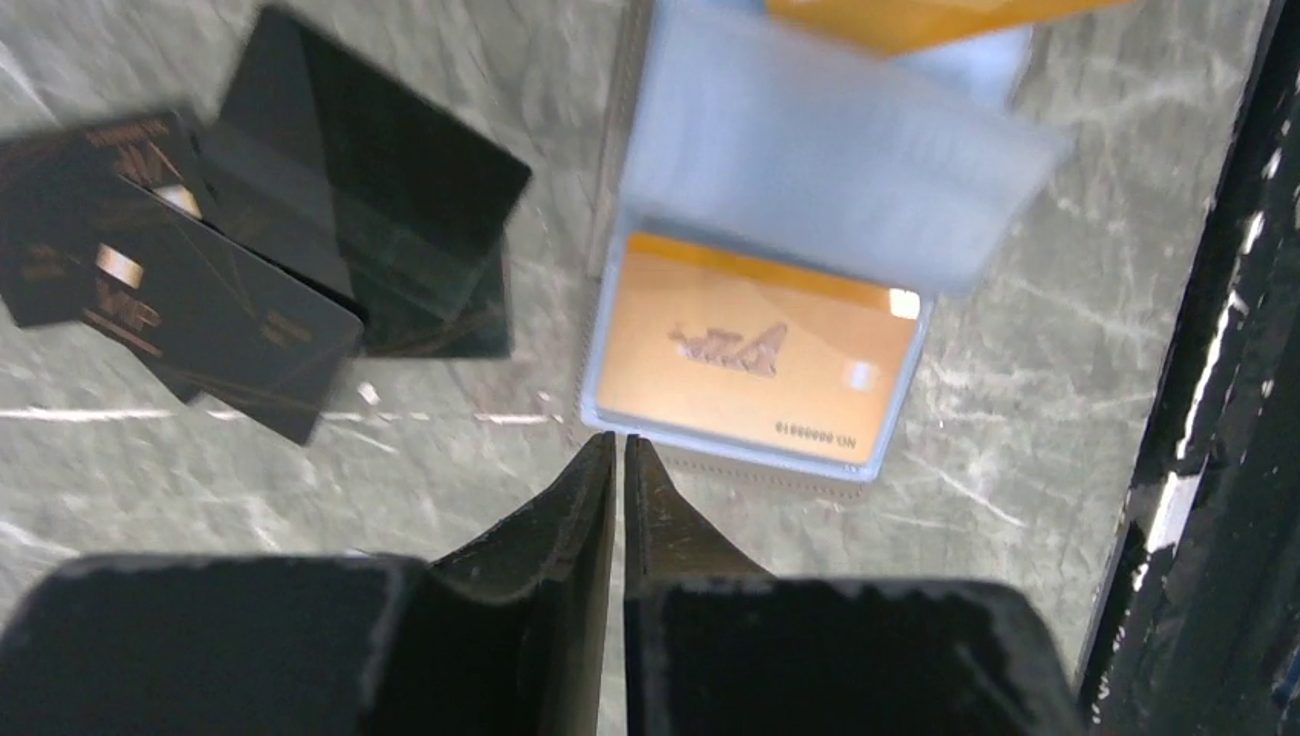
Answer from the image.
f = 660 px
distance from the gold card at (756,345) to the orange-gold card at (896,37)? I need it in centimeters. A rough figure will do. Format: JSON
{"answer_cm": 9}

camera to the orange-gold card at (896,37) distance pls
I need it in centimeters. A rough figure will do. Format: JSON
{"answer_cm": 17}

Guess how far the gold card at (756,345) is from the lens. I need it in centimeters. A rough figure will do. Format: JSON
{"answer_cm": 20}

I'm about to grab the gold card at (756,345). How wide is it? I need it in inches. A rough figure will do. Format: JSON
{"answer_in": 2}

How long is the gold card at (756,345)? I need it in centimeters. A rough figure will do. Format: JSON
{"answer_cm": 9}

